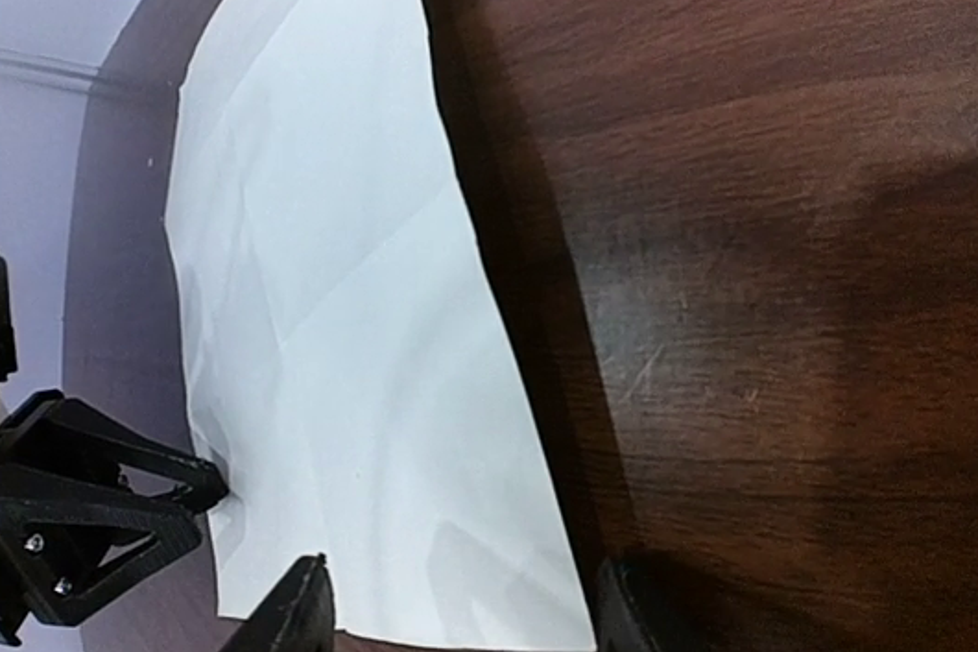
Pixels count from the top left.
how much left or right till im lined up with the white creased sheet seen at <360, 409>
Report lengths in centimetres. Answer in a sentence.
In the left-right direction, the white creased sheet seen at <360, 409> is displaced from the claw by 2.4 centimeters to the left.
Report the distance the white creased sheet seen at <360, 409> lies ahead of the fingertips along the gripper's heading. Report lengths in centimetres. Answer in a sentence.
Projected onto the approach axis, the distance from the fingertips to the white creased sheet seen at <360, 409> comes to 5.7 centimeters.
